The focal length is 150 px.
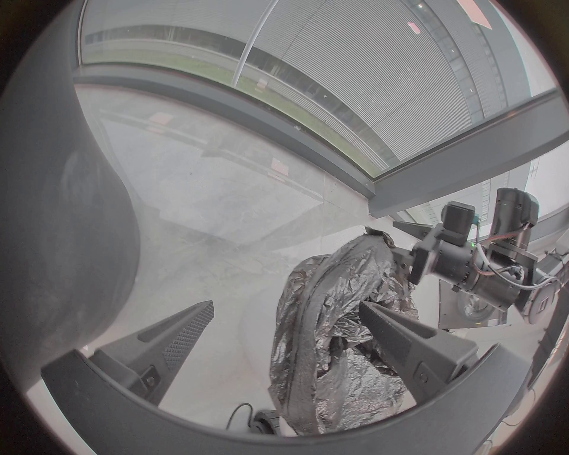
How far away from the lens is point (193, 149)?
0.307 m

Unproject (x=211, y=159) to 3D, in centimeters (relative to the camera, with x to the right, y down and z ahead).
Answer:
(-17.6, -16.2, 32.5)

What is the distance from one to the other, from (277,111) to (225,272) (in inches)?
18.74

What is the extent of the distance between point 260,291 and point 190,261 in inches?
6.09

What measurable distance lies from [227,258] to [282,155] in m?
0.329

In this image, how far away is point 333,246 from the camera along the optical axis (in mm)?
436

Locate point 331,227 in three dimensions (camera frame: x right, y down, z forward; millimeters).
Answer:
(137, -2, 448)

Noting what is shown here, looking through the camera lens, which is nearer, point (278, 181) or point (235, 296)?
point (235, 296)

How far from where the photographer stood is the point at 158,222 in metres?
0.246

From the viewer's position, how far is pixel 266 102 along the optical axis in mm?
387

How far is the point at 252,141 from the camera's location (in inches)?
15.51

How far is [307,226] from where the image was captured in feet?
1.322

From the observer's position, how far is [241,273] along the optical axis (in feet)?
1.000

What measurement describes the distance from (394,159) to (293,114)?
42.2cm

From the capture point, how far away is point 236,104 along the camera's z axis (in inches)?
13.43

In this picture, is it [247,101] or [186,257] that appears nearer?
[186,257]

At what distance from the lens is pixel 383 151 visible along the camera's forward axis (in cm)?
48.3

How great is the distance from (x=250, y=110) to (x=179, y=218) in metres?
0.344

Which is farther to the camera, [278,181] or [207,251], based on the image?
[278,181]

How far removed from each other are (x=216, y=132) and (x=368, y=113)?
0.447 m

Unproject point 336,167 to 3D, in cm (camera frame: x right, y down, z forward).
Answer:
(17.7, -20.8, 49.5)
